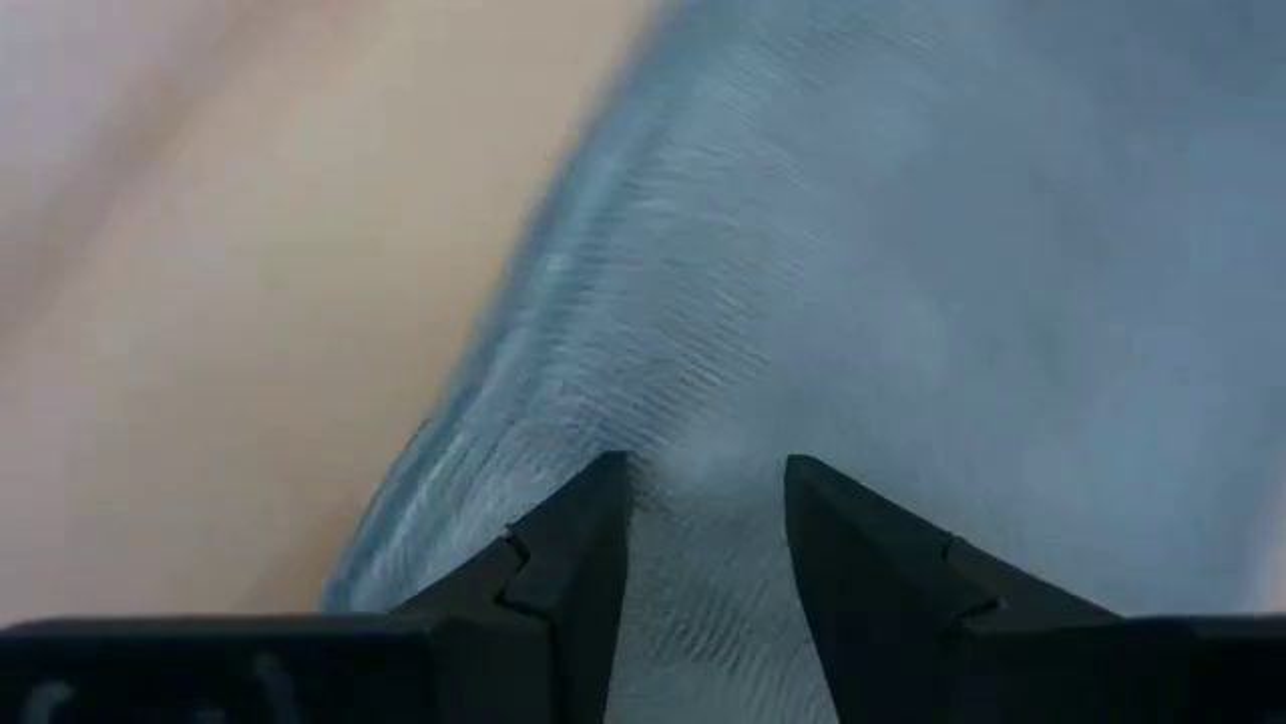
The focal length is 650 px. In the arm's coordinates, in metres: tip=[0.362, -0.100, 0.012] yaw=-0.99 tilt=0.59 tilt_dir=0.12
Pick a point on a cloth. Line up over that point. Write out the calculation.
Cloth: at (899, 260)
Going straight down, the gripper lands at: (701, 482)
Offset right in the picture ≈ 0.039 m
Offset up in the picture ≈ 0.041 m
Picture right, in the arm's axes = (cos(yaw), sin(yaw)) = (cos(-0.99), sin(-0.99)) = (0.549, -0.836)
Picture up, in the arm's axes = (-sin(yaw), cos(yaw)) = (0.836, 0.549)
Move = offset right × picture right + offset up × picture up = 0.039 × (0.549, -0.836) + 0.041 × (0.836, 0.549) = (0.056, -0.010) m
New position = tip + move = (0.362, -0.100) + (0.056, -0.010) = (0.418, -0.110) m
Distance to move = √(0.056² + (-0.010)²) = 0.057 m
Lined up before the move (within 0.02 m)? 0.057 ≥ 0.02, so no
